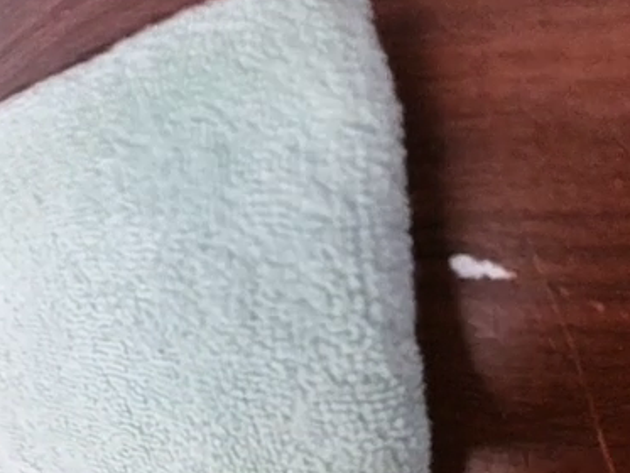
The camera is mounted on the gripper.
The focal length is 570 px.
| distance camera to point (426,269) | 83 millimetres |
| point (134,16) depth estimate | 109 millimetres |
| camera range to point (71,31) | 121 millimetres |
| distant one of point (53,357), point (505,206) | point (53,357) |
| point (208,127) to point (71,31) straight line | 62 millimetres |
| 3D distance between point (134,16) and point (426,269) | 78 millimetres |
| range to point (208,127) | 87 millimetres |
| point (53,357) to point (505,206) dist | 103 millimetres |
